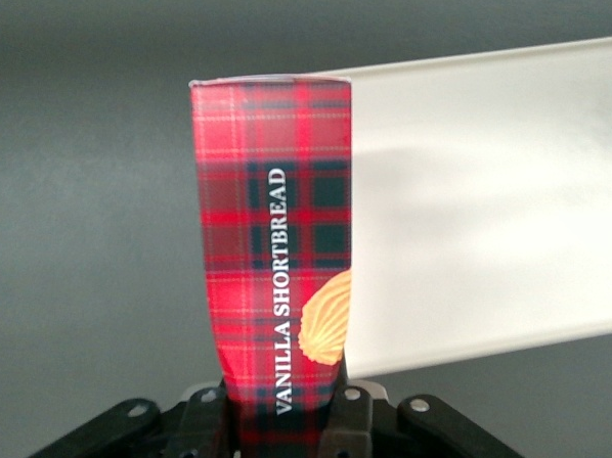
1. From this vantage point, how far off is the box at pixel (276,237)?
Approximately 10.4 centimeters
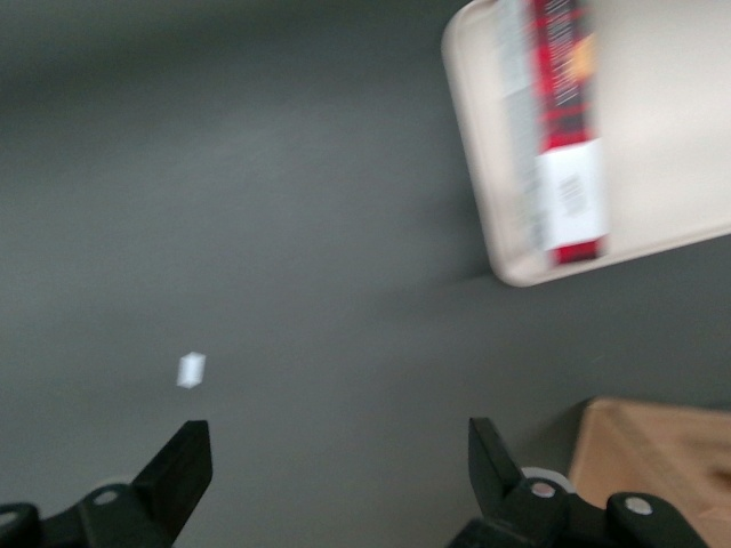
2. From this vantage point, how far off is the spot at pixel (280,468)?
Approximately 52.4 centimeters
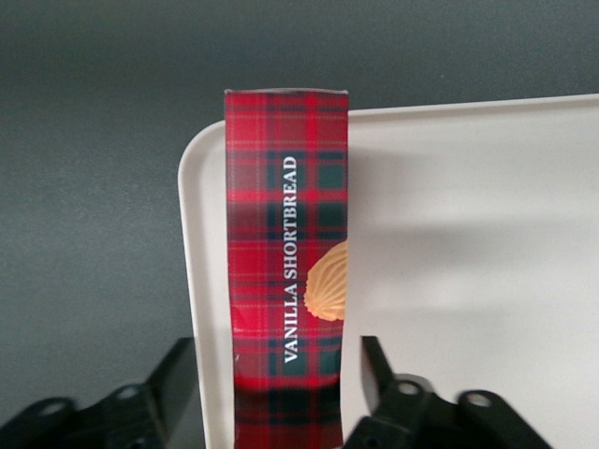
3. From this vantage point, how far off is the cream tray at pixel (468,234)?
Approximately 22.3 centimeters
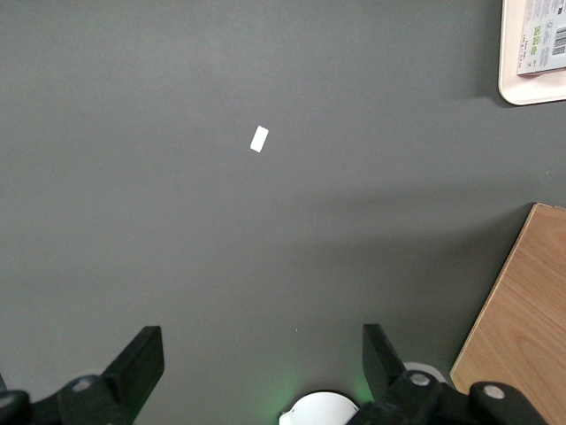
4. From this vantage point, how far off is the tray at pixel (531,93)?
Approximately 48.7 centimeters
